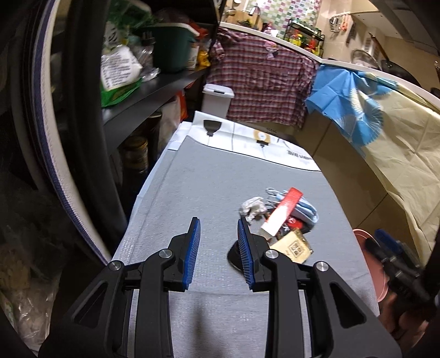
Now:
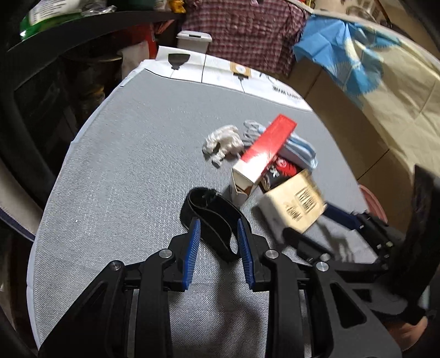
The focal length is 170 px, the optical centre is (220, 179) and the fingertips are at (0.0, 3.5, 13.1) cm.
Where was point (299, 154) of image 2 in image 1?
[304, 213]
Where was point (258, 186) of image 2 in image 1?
[275, 238]
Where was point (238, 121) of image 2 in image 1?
[262, 187]
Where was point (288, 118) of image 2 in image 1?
[297, 190]
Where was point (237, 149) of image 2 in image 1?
[262, 213]
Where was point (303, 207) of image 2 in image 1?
[294, 254]
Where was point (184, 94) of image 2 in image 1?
[220, 162]
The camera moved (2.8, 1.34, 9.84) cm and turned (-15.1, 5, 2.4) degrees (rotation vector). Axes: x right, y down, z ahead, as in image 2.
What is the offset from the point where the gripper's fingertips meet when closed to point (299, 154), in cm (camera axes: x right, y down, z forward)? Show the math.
In image 1: (304, 213)
Lens distortion: too large to triangulate
Estimated depth ≈ 21.6 cm
Right of the camera ≈ 11.0 cm
Down from the camera ≈ -3.4 cm
Offset = (right, down, depth) − fingertips = (11.0, -3.4, 21.6) − (0.0, 3.5, 13.1) = (11.0, -6.9, 8.5) cm
Between the fingers? no
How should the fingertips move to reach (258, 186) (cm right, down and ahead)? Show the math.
In image 1: (275, 238)
Lens distortion: small
Corrected for the turn = (275, 238) rotated by (15.1, -5, -2.4) degrees = (258, 188)
Parallax in y = 188 − 186 = 2 px, too small to triangulate
Estimated depth ≈ 18.9 cm
Right of the camera ≈ 4.4 cm
Down from the camera ≈ 0.8 cm
Offset = (right, down, depth) − fingertips = (4.4, 0.8, 18.9) − (0.0, 3.5, 13.1) = (4.4, -2.7, 5.8) cm
Between the fingers? no
